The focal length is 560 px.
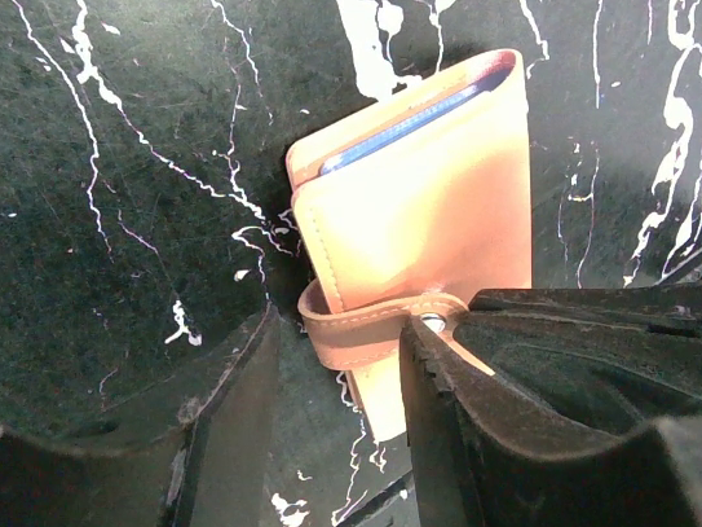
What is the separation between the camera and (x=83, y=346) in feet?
0.423

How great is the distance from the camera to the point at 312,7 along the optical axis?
123mm

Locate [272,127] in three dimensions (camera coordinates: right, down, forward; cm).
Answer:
(-1.9, -3.2, 13.1)

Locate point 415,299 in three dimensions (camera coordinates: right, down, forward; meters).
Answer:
(0.017, 0.010, 0.151)

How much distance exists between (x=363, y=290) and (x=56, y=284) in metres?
0.073

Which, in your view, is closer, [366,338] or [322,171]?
[322,171]

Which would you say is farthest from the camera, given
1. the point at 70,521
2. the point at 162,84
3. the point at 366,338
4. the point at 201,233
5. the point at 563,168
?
the point at 563,168

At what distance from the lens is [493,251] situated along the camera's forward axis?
6.77 inches

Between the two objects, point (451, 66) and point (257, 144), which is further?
point (451, 66)

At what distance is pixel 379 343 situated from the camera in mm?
157

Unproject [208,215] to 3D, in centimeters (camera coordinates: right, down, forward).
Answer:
(-3.4, -1.1, 13.2)

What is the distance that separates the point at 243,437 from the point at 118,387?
56mm

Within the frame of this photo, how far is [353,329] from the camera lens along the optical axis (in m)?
0.151

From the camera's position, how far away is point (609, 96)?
0.201m

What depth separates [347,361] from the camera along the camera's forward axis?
16.0cm

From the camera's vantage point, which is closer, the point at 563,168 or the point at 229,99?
the point at 229,99

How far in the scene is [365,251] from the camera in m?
0.142

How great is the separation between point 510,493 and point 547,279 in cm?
19.6

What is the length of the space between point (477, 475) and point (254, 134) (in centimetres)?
9.2

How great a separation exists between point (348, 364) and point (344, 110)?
0.231 feet

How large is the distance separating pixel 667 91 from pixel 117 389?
0.741 ft

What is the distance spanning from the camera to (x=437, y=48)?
14.7 cm

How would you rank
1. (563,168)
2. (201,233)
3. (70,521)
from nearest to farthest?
(70,521) < (201,233) < (563,168)
